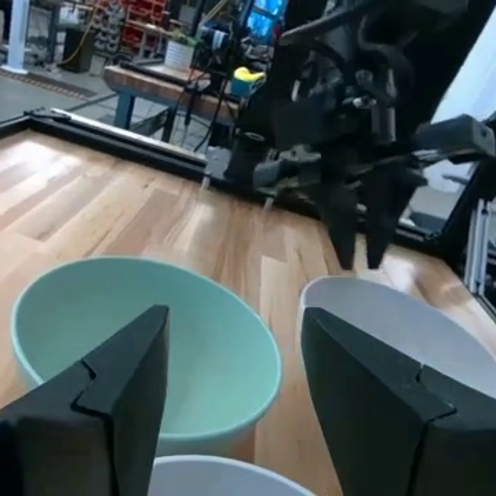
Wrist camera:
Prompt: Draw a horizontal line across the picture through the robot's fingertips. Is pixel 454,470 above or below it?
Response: Pixel 454,470 appears below the robot's fingertips in the picture.

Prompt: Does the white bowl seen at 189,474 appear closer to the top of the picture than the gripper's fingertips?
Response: No.

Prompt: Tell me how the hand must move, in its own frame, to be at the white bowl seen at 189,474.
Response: Move 1.6 cm to the left, 9.1 cm down and 4.2 cm forward.

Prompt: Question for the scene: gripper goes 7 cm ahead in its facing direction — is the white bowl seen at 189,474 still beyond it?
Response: No

